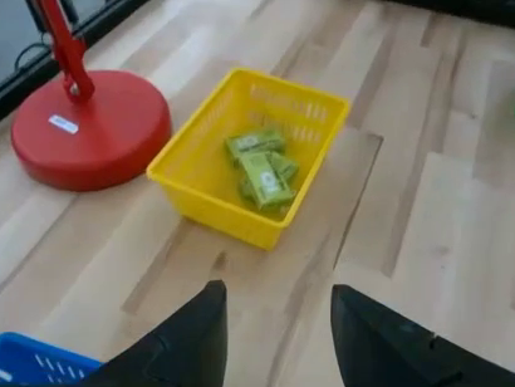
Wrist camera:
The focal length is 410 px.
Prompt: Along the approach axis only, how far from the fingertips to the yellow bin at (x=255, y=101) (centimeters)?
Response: 32.0 cm

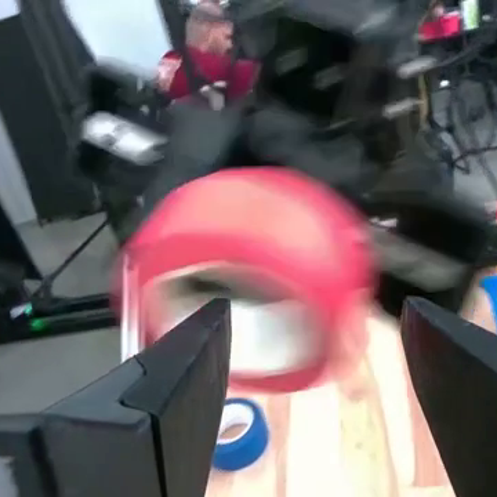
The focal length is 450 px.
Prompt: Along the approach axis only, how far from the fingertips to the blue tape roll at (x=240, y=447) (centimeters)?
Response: 19.1 cm

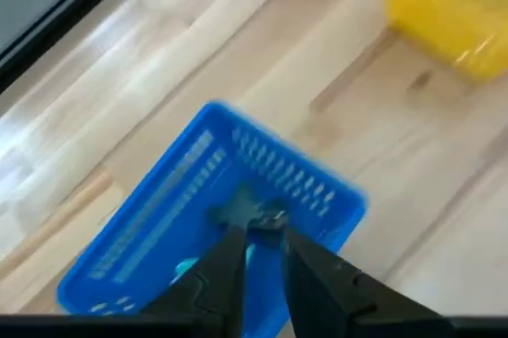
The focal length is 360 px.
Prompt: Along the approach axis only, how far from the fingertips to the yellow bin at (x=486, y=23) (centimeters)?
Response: 13.4 cm

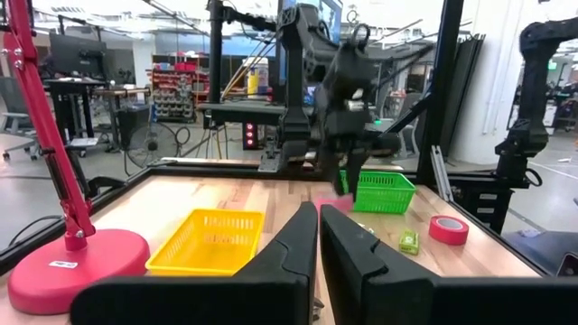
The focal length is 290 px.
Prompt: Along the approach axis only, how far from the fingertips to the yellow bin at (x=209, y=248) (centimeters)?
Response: 27.1 cm

